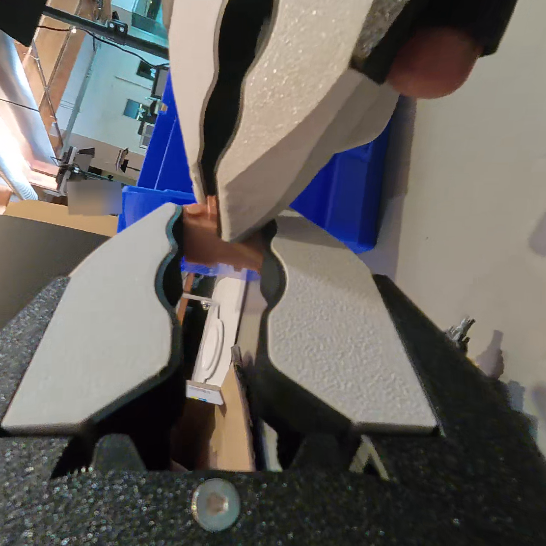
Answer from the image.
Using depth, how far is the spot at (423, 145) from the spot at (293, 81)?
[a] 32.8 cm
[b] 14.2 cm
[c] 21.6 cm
c
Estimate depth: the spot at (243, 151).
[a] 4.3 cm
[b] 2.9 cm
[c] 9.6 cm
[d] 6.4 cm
c
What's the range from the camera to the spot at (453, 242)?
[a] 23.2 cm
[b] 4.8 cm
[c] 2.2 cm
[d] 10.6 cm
a
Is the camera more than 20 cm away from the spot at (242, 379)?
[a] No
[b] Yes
b
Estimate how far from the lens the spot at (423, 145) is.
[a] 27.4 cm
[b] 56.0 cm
a
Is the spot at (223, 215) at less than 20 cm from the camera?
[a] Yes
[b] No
a
